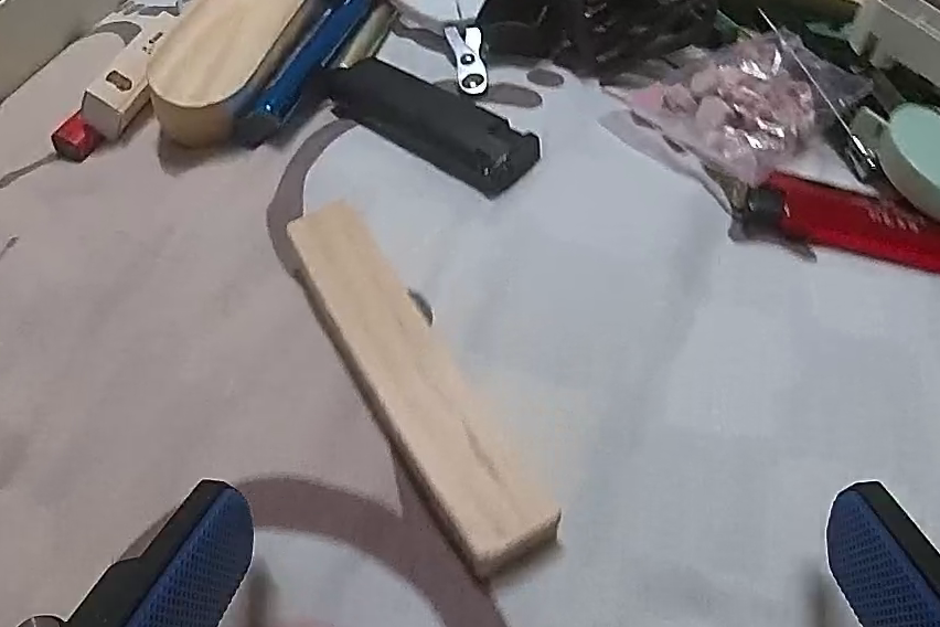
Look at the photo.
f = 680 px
the wooden slat near <497, 510> real width: 2cm
